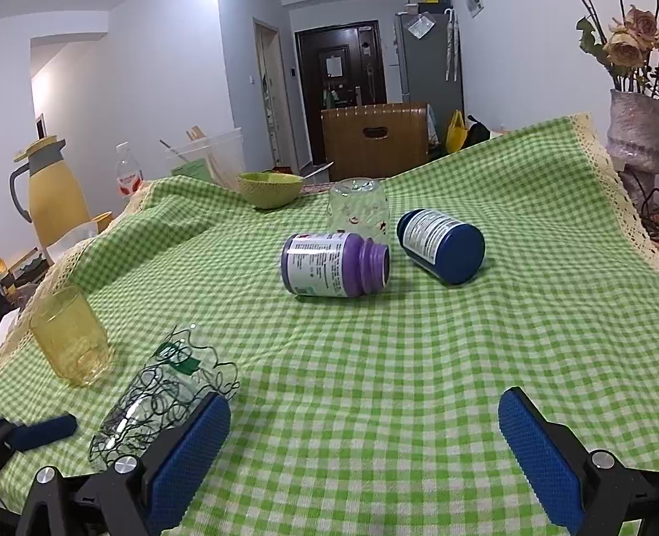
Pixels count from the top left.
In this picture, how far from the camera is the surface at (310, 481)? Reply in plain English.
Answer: 16.7 centimetres or so.
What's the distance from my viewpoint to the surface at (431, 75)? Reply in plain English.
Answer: Looks like 258.0 centimetres.
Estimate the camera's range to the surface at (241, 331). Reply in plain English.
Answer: The surface at (241, 331) sits about 31.3 centimetres away.
